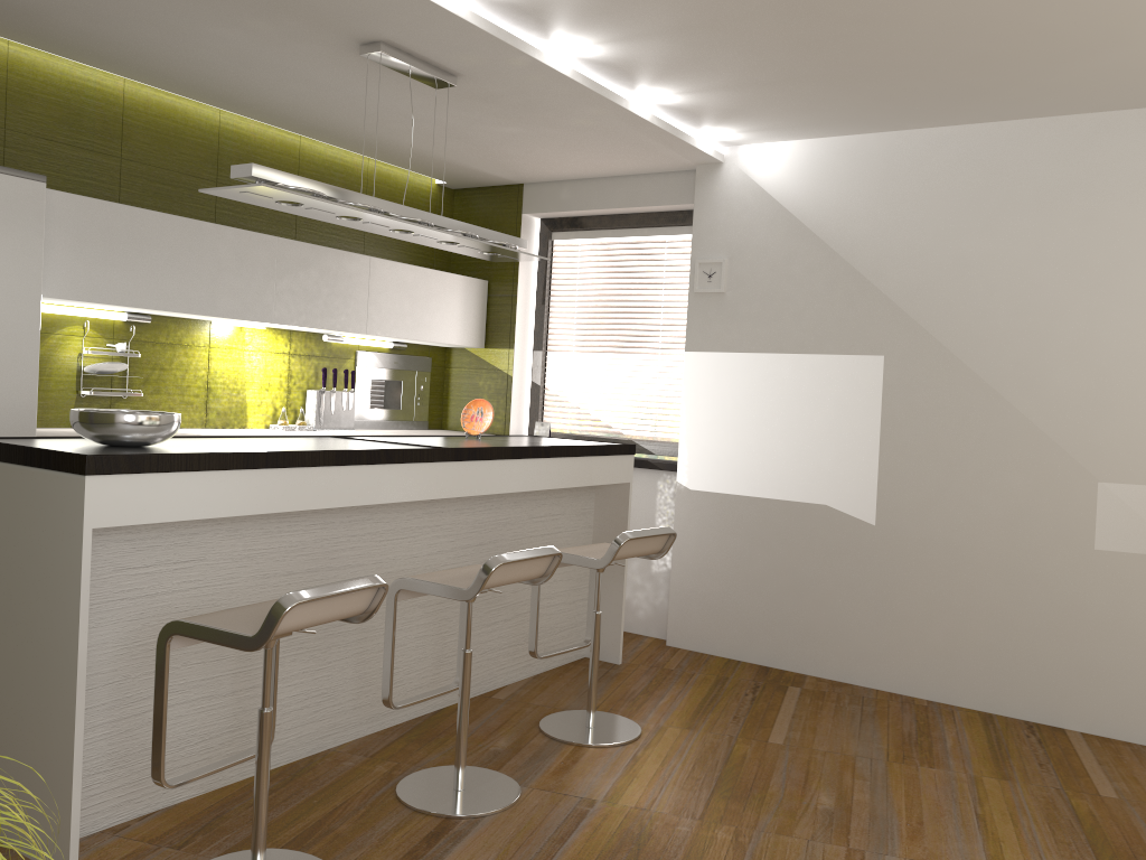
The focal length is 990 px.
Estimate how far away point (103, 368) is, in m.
4.442
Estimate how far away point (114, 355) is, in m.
4.471
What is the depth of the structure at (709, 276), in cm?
539.5
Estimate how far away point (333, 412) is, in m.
5.540
